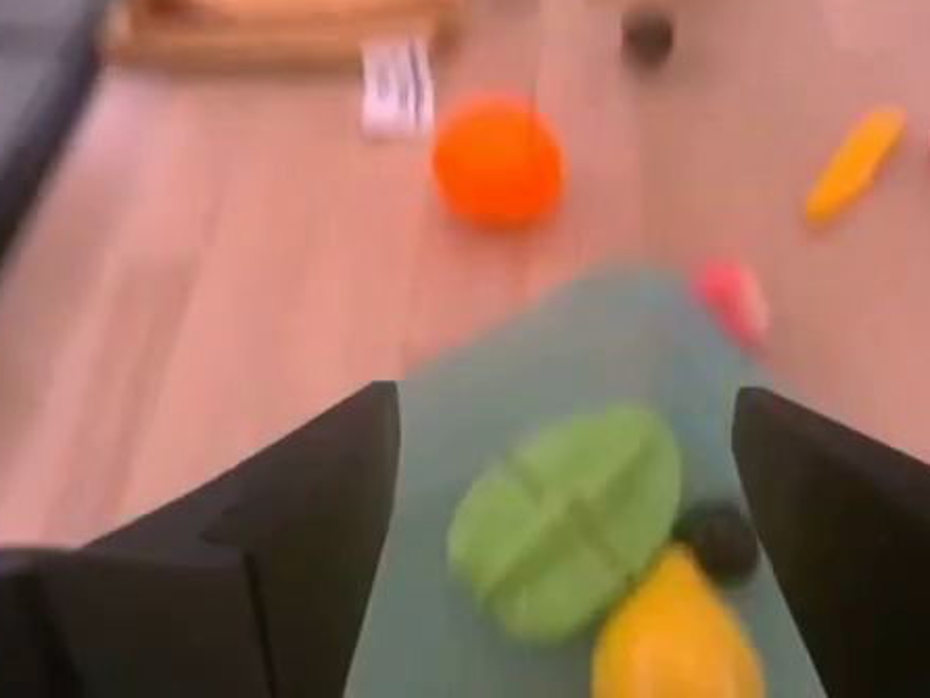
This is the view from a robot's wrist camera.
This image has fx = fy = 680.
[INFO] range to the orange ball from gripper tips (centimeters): 17.4
